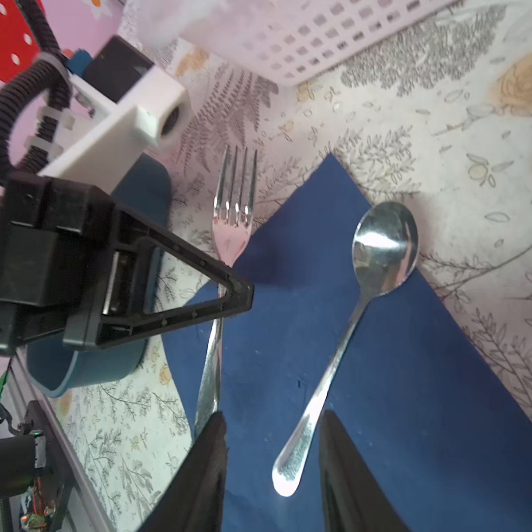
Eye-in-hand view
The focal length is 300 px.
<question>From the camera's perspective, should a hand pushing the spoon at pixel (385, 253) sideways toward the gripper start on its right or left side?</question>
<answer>right</answer>
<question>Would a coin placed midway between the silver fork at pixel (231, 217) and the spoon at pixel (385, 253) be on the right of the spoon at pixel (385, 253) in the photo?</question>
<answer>no</answer>
